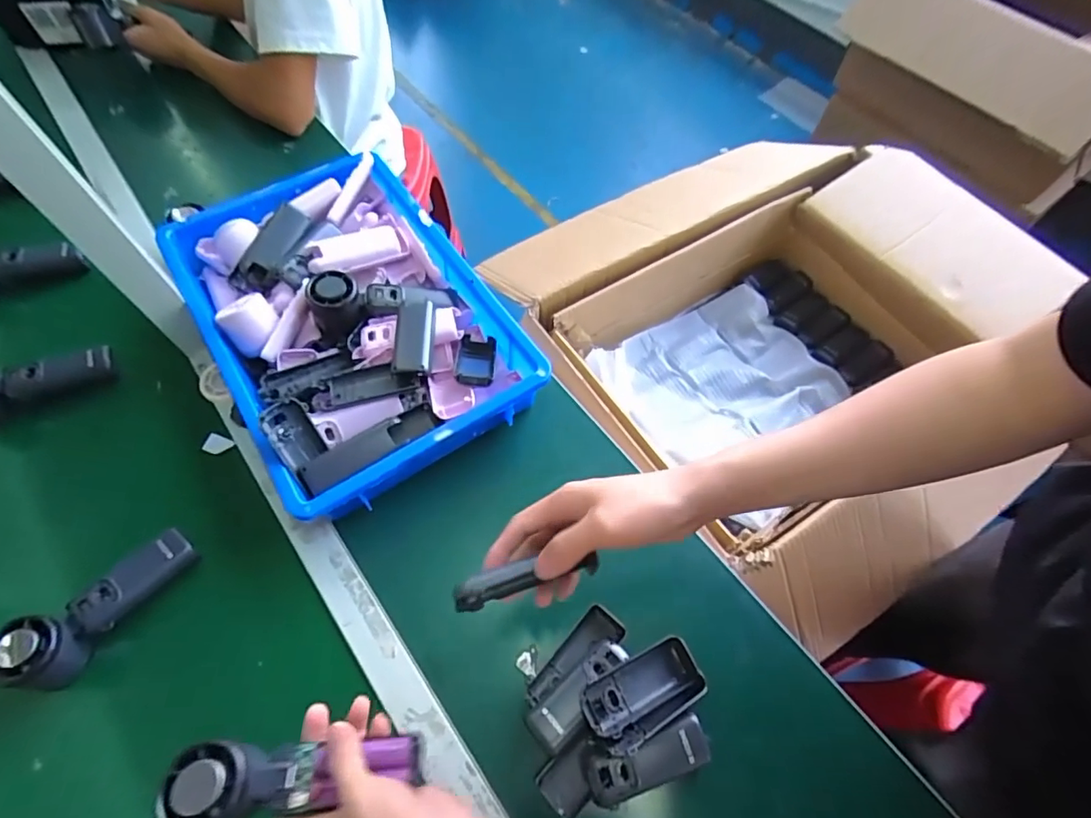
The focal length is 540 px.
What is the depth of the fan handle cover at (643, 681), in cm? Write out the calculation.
Endpoints: (591, 729), (694, 663)
Physical span ≈ 10.8 cm
Span in the image = sqrt((694 - 591)^2 + (729 - 663)^2) = 122 px
Distance from the camera = focal length * physical span / span in the image = 540 * 10.8 / 122 = 47.8 cm
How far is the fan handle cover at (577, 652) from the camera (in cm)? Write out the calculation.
Endpoints: (608, 612), (533, 703)
Physical span ≈ 11.0 cm
Span in the image = sqrt((608 - 533)^2 + (703 - 612)^2) = 118 px
Distance from the camera = focal length * physical span / span in the image = 540 * 11.0 / 118 = 50.3 cm
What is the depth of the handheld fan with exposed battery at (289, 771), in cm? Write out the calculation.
Endpoints: (161, 786), (423, 776)
Physical span ≈ 18.4 cm
Span in the image = sqrt((423 - 161)^2 + (786 - 776)^2) = 262 px
Distance from the camera = focal length * physical span / span in the image = 540 * 18.4 / 262 = 37.9 cm
